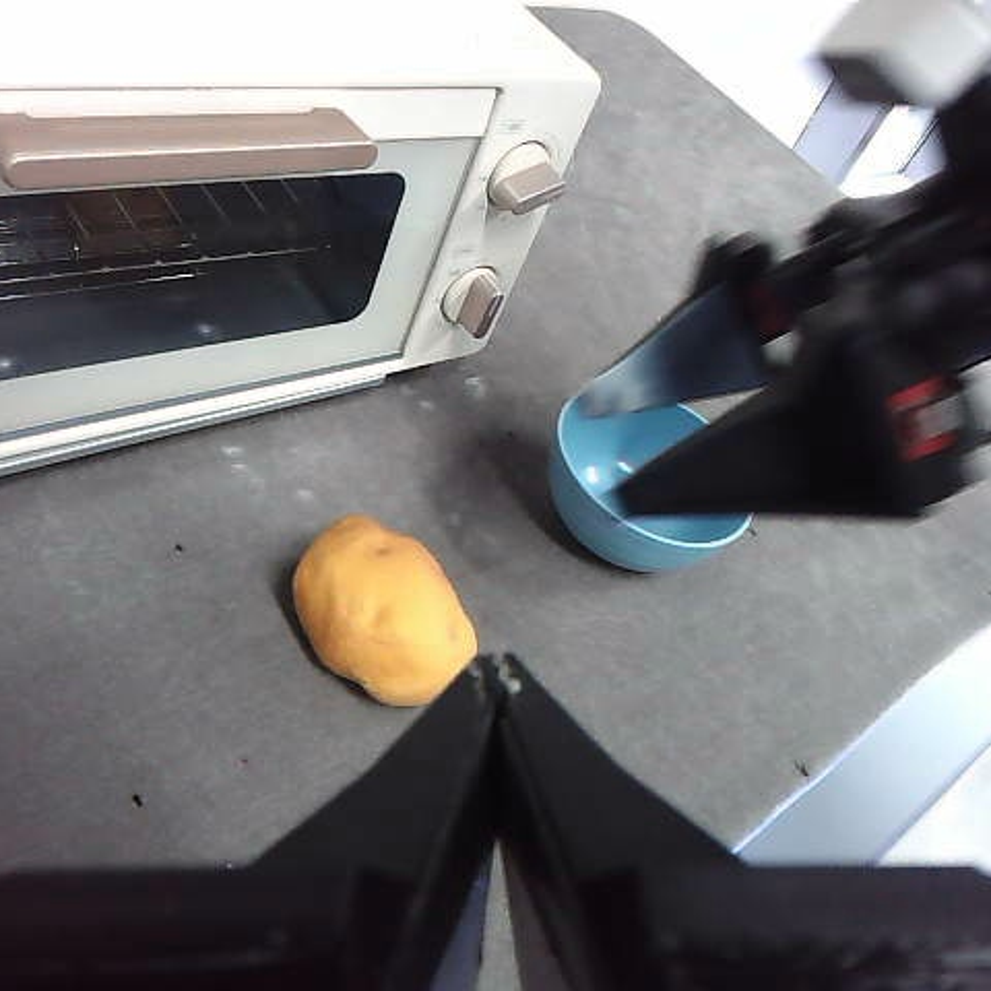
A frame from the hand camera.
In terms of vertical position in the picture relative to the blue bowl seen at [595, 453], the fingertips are further down.
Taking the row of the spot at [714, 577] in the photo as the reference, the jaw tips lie below it.
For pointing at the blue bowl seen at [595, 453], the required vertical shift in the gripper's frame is down.
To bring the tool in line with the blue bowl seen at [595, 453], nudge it right.
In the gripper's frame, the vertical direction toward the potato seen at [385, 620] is down.
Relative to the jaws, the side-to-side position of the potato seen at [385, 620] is 4.8 centimeters left.
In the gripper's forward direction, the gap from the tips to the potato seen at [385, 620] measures 25.1 centimeters.
